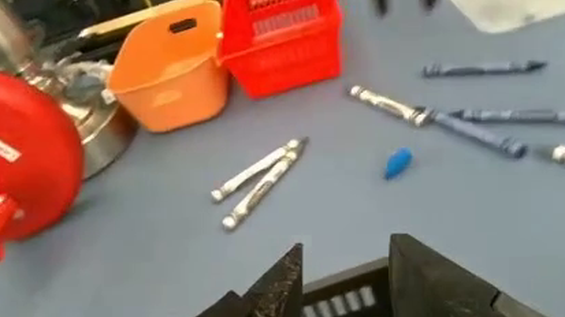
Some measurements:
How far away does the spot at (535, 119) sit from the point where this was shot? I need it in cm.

29.7 cm

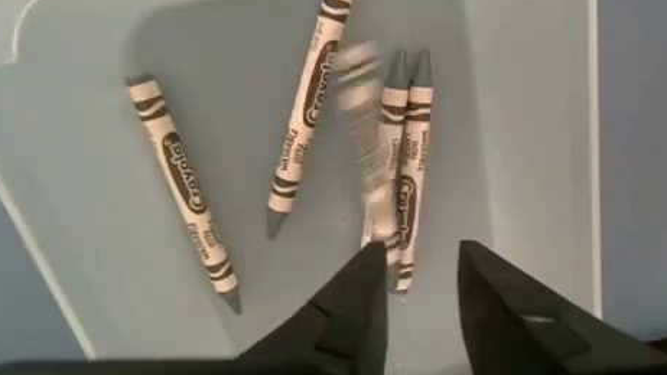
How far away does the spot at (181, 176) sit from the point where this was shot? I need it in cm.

16.1 cm

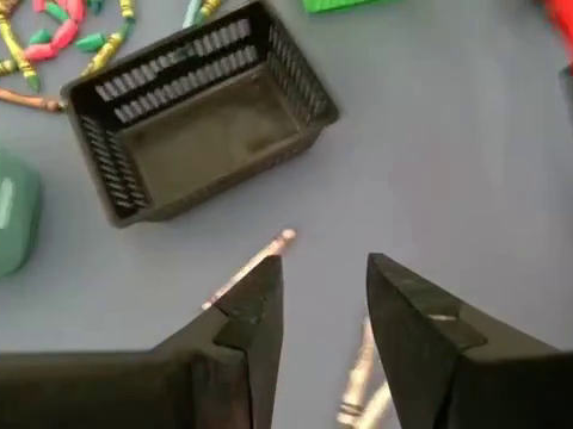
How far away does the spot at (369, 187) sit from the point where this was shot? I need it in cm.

28.3 cm

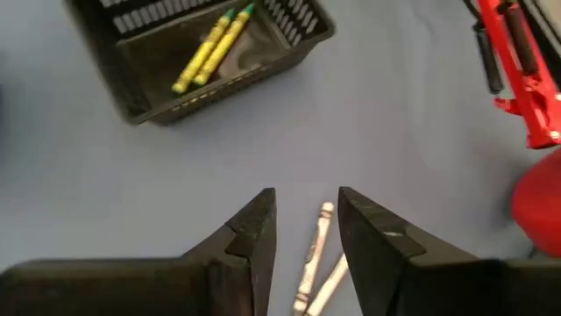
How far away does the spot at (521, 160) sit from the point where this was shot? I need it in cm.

26.0 cm

